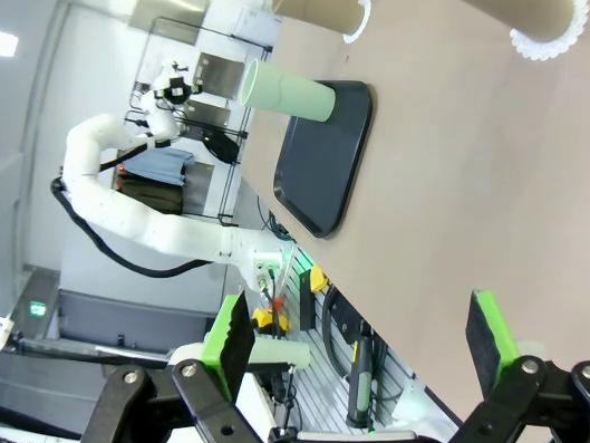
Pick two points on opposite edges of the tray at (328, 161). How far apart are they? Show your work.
Physical span ≈ 26.4 cm
Opposite edges: (301, 222), (342, 81)
Span in pixels = √((342 - 301)² + (222 - 81)²) = 147 px
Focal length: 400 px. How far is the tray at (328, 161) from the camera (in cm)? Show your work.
Distance = focal length · physical span / span in pixels = 400 · 26.4 / 147 = 71.8 cm
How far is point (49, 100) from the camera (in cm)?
335.6
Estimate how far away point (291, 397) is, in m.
0.919
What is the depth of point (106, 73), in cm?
360.1
